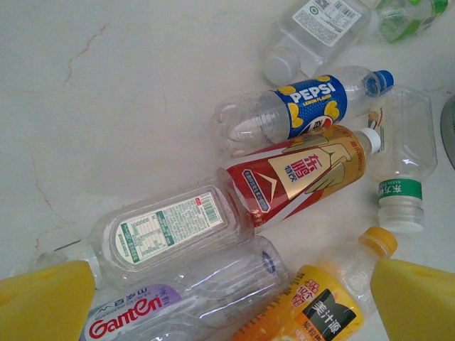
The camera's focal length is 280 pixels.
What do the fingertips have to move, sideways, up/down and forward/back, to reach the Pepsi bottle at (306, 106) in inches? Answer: Move the gripper 2.9 inches right, 0.4 inches up and 7.9 inches forward.
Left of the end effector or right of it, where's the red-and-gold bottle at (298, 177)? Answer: The answer is right.
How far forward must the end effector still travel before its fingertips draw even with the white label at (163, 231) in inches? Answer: 3.7 inches or so.
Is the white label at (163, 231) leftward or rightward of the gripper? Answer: Left, I think.
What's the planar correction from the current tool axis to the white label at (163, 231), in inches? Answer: The sideways and vertical offset from the gripper's axis to the white label at (163, 231) is 1.9 inches left and 2.2 inches down.
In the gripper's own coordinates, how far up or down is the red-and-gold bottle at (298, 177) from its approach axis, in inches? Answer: The gripper's vertical error to the red-and-gold bottle at (298, 177), expressed in its own frame, is 1.4 inches down.
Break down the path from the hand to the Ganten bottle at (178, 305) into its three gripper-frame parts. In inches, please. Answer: 1.5 inches left, 3.9 inches down and 2.6 inches forward.
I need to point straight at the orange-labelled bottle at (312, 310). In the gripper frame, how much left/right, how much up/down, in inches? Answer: The sideways and vertical offset from the gripper's axis to the orange-labelled bottle at (312, 310) is 2.4 inches right and 4.4 inches down.
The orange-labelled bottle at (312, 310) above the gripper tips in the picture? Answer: No.
